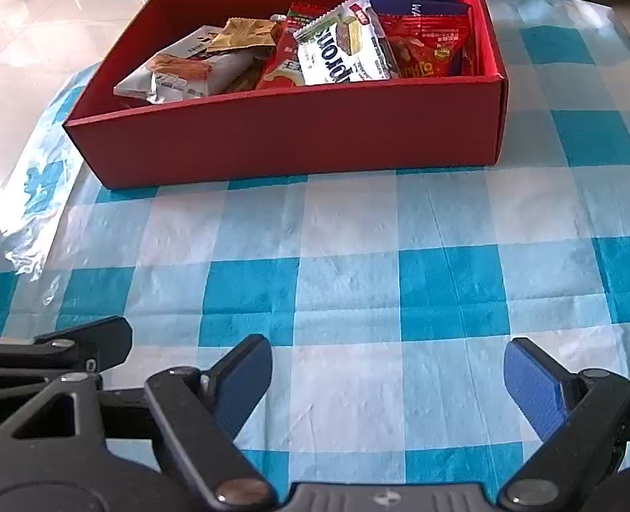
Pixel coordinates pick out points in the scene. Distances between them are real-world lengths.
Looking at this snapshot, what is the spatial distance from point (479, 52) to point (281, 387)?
0.23 m

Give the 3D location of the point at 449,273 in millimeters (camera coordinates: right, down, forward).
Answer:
(71, 10, 258)

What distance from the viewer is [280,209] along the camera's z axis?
0.999ft

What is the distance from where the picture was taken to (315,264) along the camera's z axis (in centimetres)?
27.9

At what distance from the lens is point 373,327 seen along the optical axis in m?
0.25

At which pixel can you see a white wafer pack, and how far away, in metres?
[343, 49], 0.283 metres

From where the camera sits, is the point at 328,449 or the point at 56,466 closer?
the point at 56,466

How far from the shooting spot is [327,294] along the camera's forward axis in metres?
0.27

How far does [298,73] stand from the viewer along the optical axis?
325 millimetres

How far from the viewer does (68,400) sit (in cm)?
8.2

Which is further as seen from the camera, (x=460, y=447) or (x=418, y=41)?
(x=418, y=41)

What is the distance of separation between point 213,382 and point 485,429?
6.27 inches

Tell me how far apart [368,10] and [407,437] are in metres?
0.24

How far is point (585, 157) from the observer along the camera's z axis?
279mm

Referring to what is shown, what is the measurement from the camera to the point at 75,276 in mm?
314

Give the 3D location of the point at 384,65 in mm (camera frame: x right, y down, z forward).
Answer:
(38, -109, 268)

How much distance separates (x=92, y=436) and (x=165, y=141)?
258 millimetres

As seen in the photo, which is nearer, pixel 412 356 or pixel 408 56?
pixel 412 356
